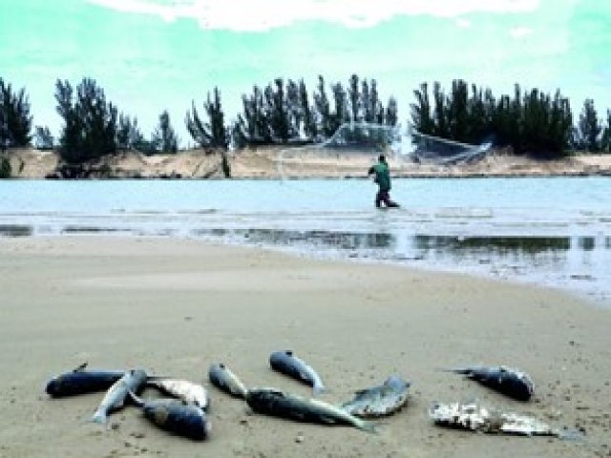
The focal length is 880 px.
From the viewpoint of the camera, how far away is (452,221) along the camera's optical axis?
2641 cm

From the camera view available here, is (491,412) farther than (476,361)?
No

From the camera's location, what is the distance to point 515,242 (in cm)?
1809

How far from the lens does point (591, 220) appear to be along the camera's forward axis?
26031 millimetres

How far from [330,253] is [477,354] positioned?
9454mm

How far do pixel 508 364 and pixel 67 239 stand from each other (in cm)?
1420

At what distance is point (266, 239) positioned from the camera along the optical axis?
66.1 ft

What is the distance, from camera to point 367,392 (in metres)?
5.00

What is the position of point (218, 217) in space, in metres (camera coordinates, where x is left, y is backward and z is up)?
(3.12, -31.31, 0.43)

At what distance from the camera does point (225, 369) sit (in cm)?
545

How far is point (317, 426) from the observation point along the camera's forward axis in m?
4.64

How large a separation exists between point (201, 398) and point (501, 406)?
1758 mm

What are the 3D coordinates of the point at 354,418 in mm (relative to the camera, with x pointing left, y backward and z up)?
(-262, -4660, -1009)

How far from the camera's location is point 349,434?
452 cm

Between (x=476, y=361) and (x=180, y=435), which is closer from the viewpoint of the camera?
(x=180, y=435)

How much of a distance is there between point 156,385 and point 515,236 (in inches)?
626

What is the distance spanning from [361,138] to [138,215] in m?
19.4

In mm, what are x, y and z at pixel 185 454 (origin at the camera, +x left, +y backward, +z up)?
(581, -4246, -1095)

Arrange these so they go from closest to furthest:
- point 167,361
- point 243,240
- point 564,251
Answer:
1. point 167,361
2. point 564,251
3. point 243,240

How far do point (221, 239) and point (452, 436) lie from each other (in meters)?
15.8

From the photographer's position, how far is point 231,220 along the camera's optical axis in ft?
95.5

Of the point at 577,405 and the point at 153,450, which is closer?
the point at 153,450

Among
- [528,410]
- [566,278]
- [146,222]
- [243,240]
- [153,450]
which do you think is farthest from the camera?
[146,222]
